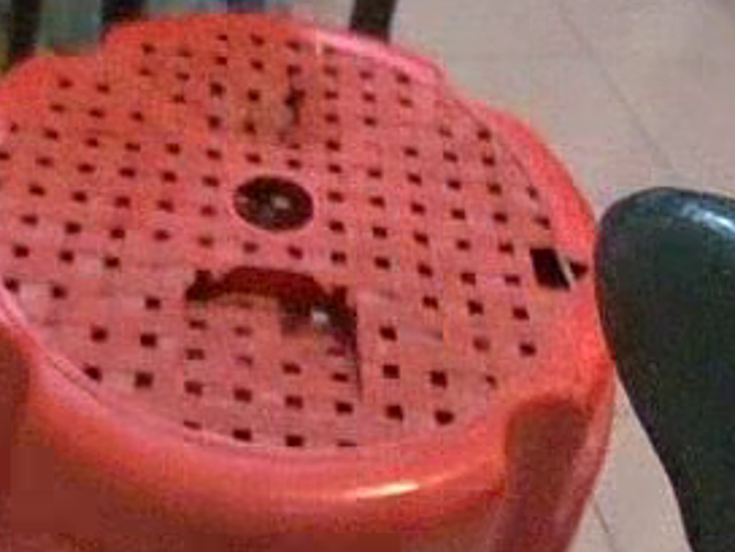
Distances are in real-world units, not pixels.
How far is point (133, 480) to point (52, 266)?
about 89 millimeters
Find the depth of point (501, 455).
about 417 millimeters
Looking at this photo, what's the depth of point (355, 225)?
about 465 millimeters
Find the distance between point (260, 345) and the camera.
about 422 millimeters
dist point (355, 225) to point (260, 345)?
about 73 millimeters
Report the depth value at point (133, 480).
about 377 millimeters
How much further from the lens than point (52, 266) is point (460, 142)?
about 108 millimeters
